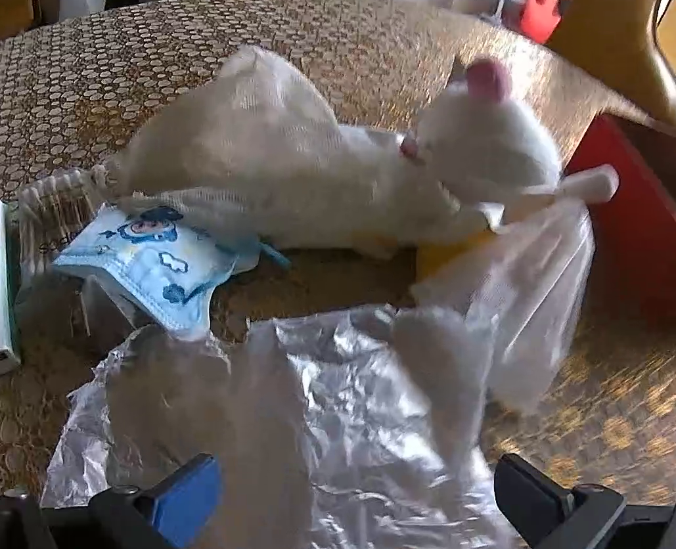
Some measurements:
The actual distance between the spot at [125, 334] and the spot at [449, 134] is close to twenty centimetres.
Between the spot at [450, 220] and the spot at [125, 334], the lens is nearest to the spot at [125, 334].
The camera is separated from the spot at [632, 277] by thirty centimetres.
